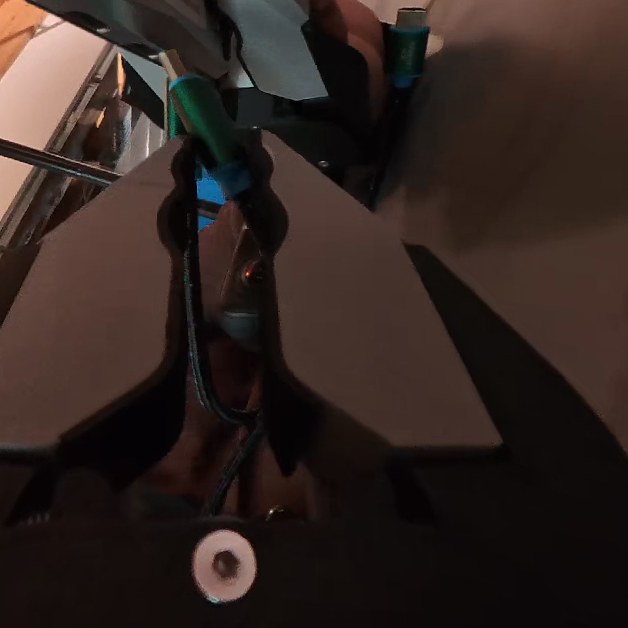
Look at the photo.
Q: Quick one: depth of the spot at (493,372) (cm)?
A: The spot at (493,372) has a depth from the camera of 8.2 cm.
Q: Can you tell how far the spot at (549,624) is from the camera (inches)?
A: The distance between the lens and the spot at (549,624) is 2.3 in.
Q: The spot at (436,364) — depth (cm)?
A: From the viewpoint of this photo, the spot at (436,364) is 8.1 cm away.
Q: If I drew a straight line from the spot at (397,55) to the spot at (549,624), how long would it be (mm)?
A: Measured in 3D, the distance from the spot at (397,55) to the spot at (549,624) is 261 mm.
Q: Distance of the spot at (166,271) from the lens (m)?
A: The estimated depth of the spot at (166,271) from the camera is 0.087 m.
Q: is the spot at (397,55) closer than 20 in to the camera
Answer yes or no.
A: yes
